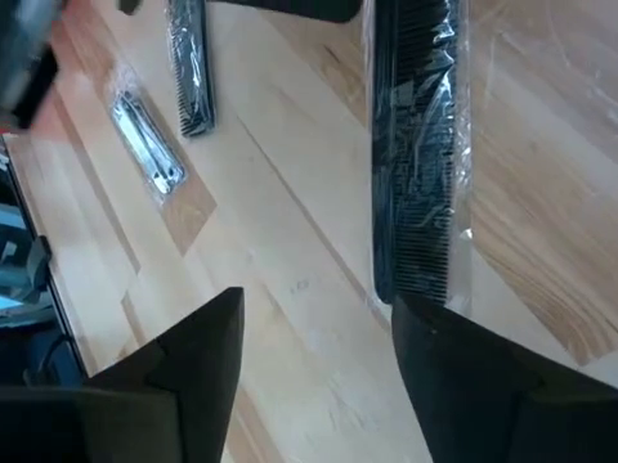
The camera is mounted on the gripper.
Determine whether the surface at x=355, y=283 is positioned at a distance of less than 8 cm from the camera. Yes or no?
No.
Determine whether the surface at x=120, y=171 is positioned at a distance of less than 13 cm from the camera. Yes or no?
No.
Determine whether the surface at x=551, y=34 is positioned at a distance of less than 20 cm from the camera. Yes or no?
Yes.
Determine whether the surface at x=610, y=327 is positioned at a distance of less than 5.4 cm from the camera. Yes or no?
No.
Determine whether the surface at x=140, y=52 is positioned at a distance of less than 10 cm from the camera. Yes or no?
No.
